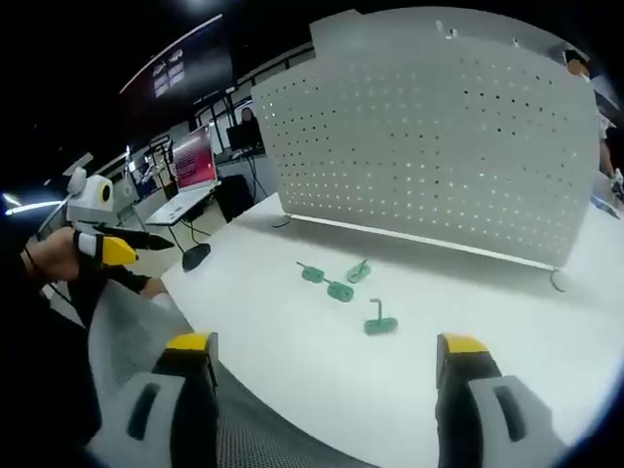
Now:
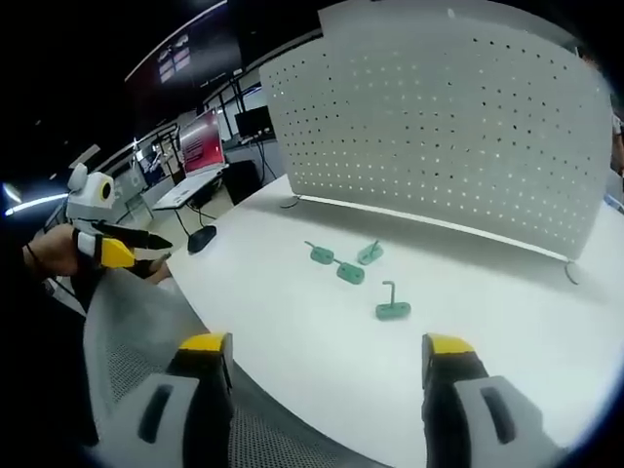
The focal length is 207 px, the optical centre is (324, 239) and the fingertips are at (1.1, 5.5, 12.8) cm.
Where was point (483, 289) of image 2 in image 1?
[468, 302]
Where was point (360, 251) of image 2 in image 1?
[349, 270]
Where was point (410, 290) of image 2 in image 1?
[397, 306]
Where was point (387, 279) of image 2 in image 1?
[374, 297]
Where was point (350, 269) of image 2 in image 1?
[340, 288]
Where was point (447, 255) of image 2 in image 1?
[433, 272]
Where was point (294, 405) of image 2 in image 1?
[287, 411]
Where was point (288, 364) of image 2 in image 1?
[281, 375]
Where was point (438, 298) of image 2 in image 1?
[424, 313]
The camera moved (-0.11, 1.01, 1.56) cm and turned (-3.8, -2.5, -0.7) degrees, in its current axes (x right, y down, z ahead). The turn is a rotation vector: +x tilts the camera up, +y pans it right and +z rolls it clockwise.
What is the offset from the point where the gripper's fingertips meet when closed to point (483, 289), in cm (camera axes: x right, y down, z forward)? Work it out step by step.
In image 1: (468, 302)
Lens distortion: too large to triangulate
Depth by eye: about 22.4 cm
Right of the camera: about 22.6 cm
Down from the camera: about 7.1 cm
From the fingertips = (right, down, depth) - fingertips = (22.6, 7.1, 22.4) - (1.1, 5.5, 12.8) = (21.5, 1.6, 9.6) cm
Between the fingers? no
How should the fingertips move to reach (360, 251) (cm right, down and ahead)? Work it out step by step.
In image 1: (349, 270)
Lens distortion: small
Without the rotation = (349, 270) rotated by (3.8, 2.5, 0.7) degrees = (358, 257)
Disparity in y = 257 - 251 = 6 px, too small to triangulate
Depth by eye: about 33.7 cm
Right of the camera = (x - centre x) * depth / focal length = (360 - 324) * 33.7 / 207 = 5.9 cm
Down from the camera = (y - centre y) * depth / focal length = (251 - 239) * 33.7 / 207 = 2.0 cm
From the fingertips = (right, down, depth) - fingertips = (5.9, 2.0, 33.7) - (1.1, 5.5, 12.8) = (4.8, -3.5, 20.9) cm
Between the fingers? no
